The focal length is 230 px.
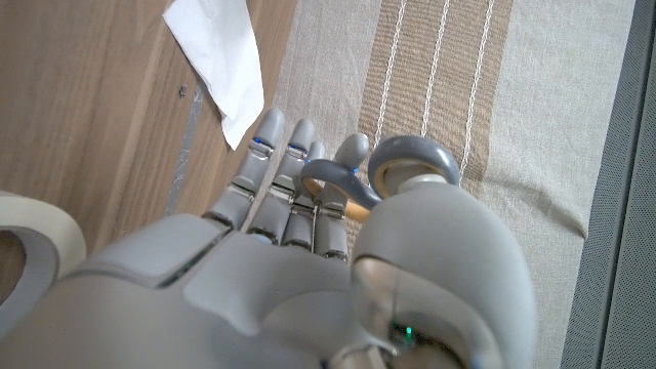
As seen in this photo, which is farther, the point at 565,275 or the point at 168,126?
the point at 565,275

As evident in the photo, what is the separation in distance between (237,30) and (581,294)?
2.922ft

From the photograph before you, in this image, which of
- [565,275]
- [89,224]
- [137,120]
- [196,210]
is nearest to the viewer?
[89,224]

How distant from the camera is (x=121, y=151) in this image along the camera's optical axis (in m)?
0.224

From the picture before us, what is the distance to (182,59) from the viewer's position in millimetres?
272

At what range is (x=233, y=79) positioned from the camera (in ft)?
1.175

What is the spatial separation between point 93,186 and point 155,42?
0.468 ft

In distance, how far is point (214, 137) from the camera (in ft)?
1.218

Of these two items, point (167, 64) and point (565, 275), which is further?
point (565, 275)

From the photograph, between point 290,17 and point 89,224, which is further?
point 290,17

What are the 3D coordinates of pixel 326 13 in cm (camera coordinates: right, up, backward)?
(-1.6, 42.5, -58.6)

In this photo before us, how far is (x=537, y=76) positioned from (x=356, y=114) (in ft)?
1.487

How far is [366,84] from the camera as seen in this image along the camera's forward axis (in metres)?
0.572

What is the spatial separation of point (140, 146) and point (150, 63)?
7.9cm

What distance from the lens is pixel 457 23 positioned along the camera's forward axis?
572 mm

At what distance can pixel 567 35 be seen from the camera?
56.1 cm

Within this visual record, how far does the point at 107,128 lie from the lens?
0.206m

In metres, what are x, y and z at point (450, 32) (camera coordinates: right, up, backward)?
(0.295, 0.372, -0.571)

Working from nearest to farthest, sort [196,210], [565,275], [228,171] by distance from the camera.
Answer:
[196,210], [228,171], [565,275]

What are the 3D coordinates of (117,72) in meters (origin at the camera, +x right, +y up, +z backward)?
(-0.192, 0.099, -0.203)

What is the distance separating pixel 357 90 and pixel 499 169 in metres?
0.386

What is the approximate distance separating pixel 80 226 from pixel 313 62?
1.753 ft

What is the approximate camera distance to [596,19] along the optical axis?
22.01 inches
